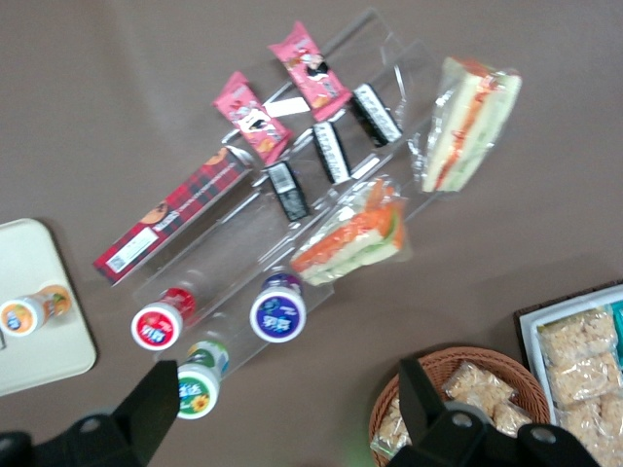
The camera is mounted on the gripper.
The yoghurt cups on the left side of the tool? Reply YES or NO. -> YES
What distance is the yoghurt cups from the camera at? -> 37.7 centimetres
